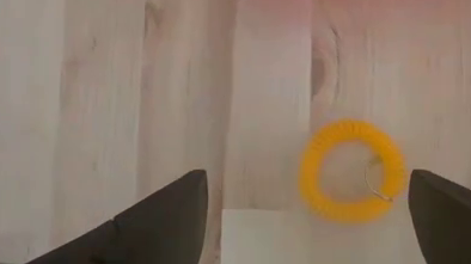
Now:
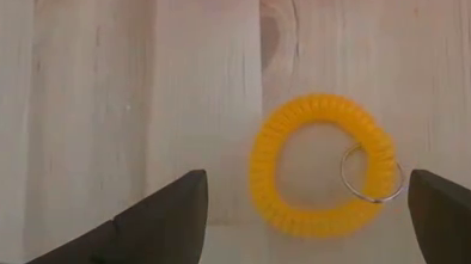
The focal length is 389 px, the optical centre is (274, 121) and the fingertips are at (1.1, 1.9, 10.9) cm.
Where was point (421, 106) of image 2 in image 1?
[427, 132]
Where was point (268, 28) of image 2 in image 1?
[317, 66]
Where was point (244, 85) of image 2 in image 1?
[297, 109]
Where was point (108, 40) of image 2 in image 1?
[196, 70]
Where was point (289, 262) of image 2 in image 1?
[324, 238]
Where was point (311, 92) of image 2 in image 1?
[346, 117]
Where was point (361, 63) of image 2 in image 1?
[385, 97]
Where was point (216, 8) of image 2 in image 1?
[279, 50]
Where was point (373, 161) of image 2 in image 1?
[389, 171]
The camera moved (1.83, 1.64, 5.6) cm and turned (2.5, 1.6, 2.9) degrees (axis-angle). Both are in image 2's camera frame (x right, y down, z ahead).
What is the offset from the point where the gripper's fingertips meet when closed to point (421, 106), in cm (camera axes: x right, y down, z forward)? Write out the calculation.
In image 1: (427, 132)
Lens distortion: small
Without the rotation = (427, 132) rotated by (-2.5, -1.6, -2.9) degrees = (416, 141)
Parallax in y = 141 - 106 = 35 px
Pixels from centre = 141 - 121 = 20 px
Depth = (focal length * move down - pixels from centre * move ahead) / parallax = (389 * 1.64 - 20 * 5.6) / 35 = (637.96 - 112) / 35 = 525.96 / 35 = 15.0 cm
Right of the camera = (x - centre x) * depth / focal length = (421 - 274) * 15.0 / 389 = 5.7 cm
Down from the camera = (y - centre y) * depth / focal length = (106 - 121) * 15.0 / 389 = -0.6 cm
From the fingertips = (right, down, depth) - fingertips = (5.7, -0.6, 15.0) - (1.1, 1.9, 10.9) = (4.6, -2.5, 4.1) cm
Between the fingers? no
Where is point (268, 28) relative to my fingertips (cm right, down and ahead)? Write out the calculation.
In image 1: (317, 66)
Lens distortion: small
Without the rotation = (317, 66) rotated by (-2.5, -1.6, -2.9) degrees = (303, 82)
Parallax in y = 82 - 28 = 54 px
Pixels from centre = 82 - 121 = -39 px
Depth = (focal length * move down - pixels from centre * move ahead) / parallax = (389 * 1.64 - (-39) * 5.6) / 54 = (637.96 - (-218.4)) / 54 = 856.36 / 54 = 15.9 cm
Right of the camera = (x - centre x) * depth / focal length = (268 - 274) * 15.9 / 389 = -0.2 cm
Down from the camera = (y - centre y) * depth / focal length = (28 - 121) * 15.9 / 389 = -3.8 cm
From the fingertips = (right, down, depth) - fingertips = (-0.2, -3.8, 15.9) - (1.1, 1.9, 10.9) = (-1.3, -5.7, 5.0) cm
Between the fingers? no
